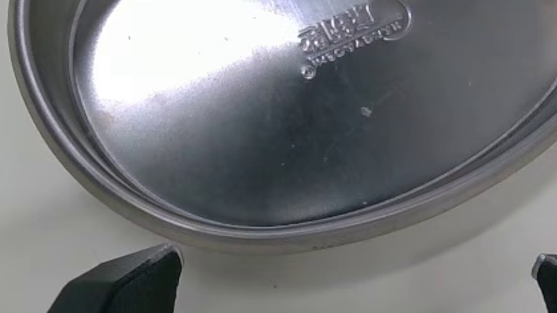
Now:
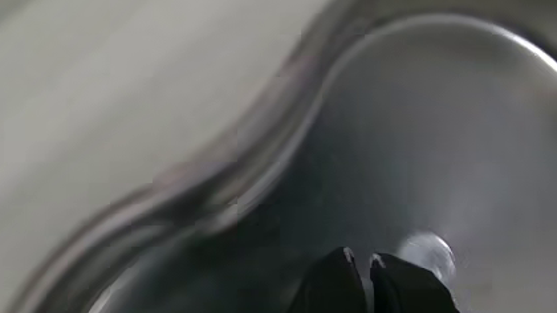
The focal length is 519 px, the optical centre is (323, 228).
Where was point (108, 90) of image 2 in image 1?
out of view
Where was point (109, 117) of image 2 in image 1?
out of view
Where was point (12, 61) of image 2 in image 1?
out of view
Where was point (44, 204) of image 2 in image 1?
out of view
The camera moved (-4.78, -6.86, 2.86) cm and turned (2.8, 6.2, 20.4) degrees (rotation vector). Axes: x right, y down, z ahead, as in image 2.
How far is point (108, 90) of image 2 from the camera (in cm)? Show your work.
In image 1: out of view, so can't triangulate
Depth ~ 12.9 cm
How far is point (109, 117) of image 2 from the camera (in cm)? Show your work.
In image 1: out of view, so can't triangulate
Depth ~ 12.7 cm
